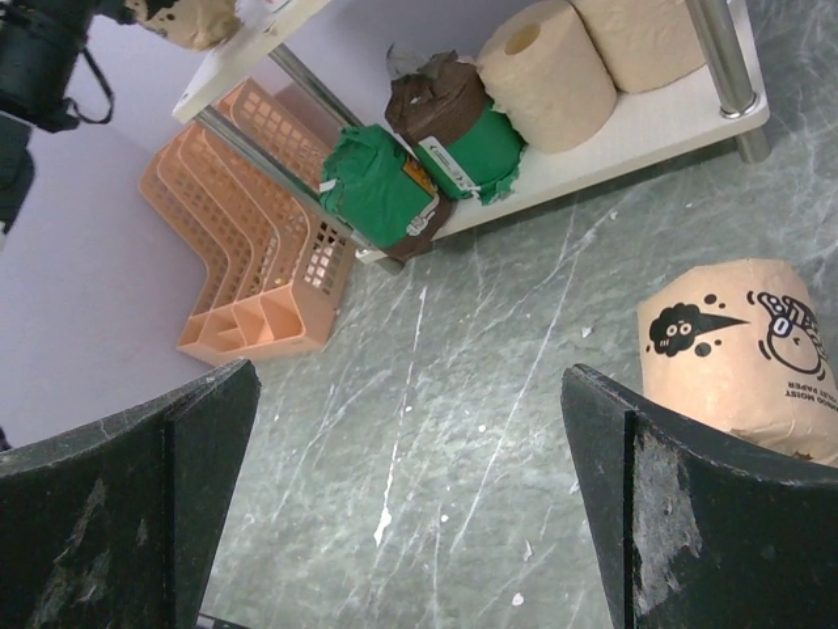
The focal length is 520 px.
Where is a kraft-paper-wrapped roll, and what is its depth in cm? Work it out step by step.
Pixel: (545, 77)
Edges: (495, 104), (597, 53)
Apparent span = √((597 − 495)² + (104 − 53)²) = 114 px
True span ≈ 10.8 cm
Distance from the camera = focal length × true span / apparent span = 520 × 10.8 / 114 = 49.3 cm
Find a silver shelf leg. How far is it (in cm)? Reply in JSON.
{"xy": [714, 36], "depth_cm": 38.5}
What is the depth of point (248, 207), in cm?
91.4
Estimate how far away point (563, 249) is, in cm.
57.5
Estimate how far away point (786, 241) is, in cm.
42.5
